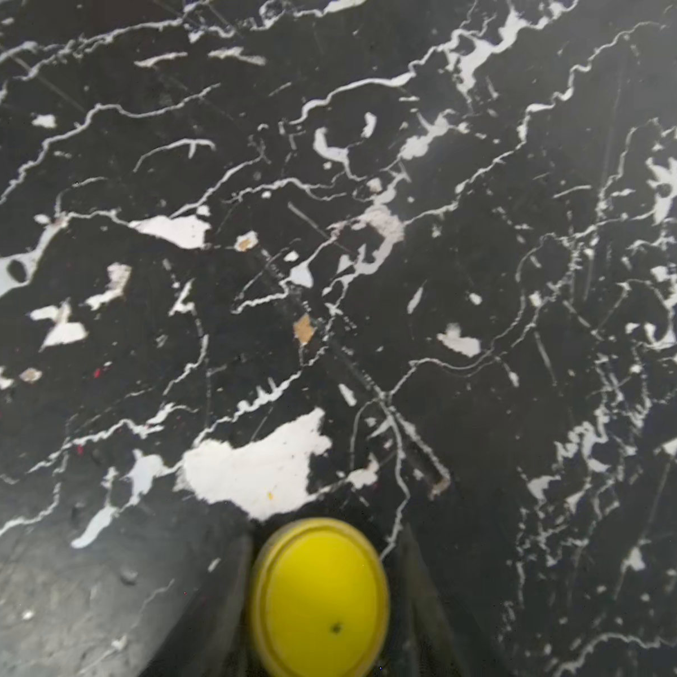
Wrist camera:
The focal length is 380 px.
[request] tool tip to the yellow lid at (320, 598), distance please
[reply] 12 millimeters
